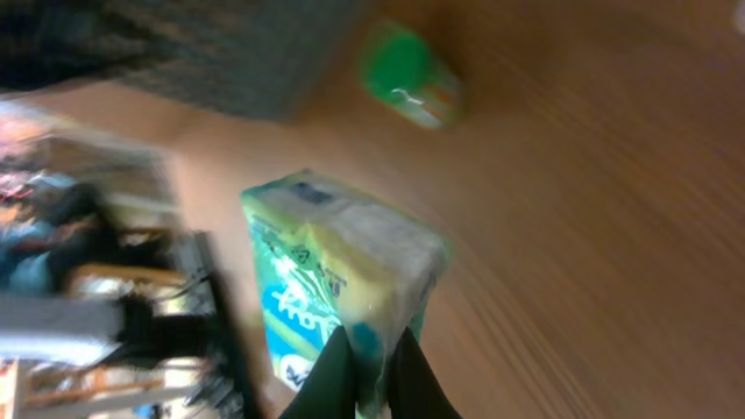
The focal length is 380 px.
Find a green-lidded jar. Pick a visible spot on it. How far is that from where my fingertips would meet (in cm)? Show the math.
Where the fingertips would meet: at (368, 346), depth ≈ 9.5 cm
Green-lidded jar: at (410, 79), depth ≈ 34.3 cm
Ahead = object depth - fingertip depth = 34.3 - 9.5 = 24.8 cm
Right of the fingertips ≈ 3.8 cm
Down from the fingertips ≈ -15.2 cm
Straight-line distance = sqrt(ahead^2 + right^2 + down^2) = sqrt(24.8^2 + 3.8^2 + (-15.2)^2) = 29.3 cm
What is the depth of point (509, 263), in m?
0.333
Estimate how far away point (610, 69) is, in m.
0.315
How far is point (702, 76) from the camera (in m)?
0.274
